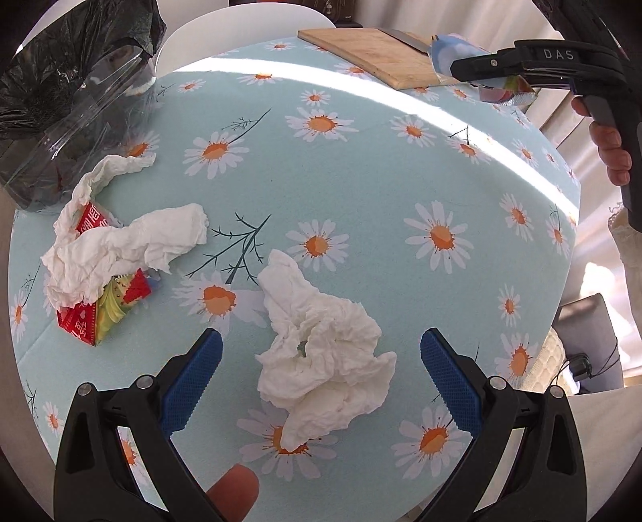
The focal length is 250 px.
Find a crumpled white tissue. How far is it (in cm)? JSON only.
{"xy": [321, 353], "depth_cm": 11.1}
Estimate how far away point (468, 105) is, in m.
0.29
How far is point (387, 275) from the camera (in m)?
0.17
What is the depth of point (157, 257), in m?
0.13
